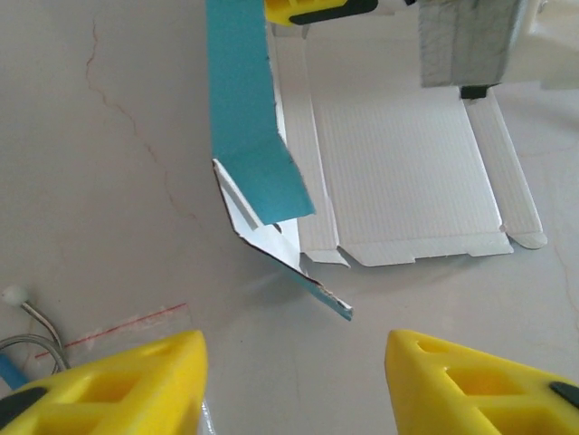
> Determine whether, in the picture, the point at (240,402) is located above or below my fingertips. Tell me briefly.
In the picture, the point at (240,402) is below the fingertips.
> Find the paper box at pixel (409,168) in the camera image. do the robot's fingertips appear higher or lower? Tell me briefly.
The robot's fingertips are lower in the camera image.
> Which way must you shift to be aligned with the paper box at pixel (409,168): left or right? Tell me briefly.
Easy: right.
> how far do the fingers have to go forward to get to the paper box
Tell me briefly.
About 194 mm along the axis.
